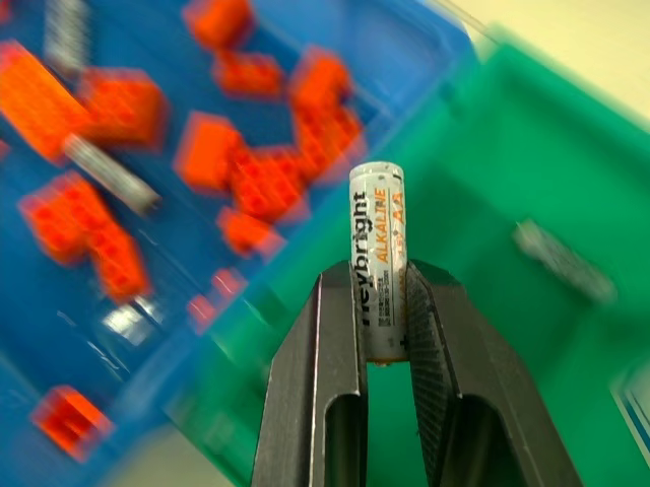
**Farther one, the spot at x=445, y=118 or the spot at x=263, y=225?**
The spot at x=263, y=225

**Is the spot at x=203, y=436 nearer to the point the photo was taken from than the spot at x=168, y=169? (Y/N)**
Y

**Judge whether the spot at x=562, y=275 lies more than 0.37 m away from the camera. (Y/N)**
N

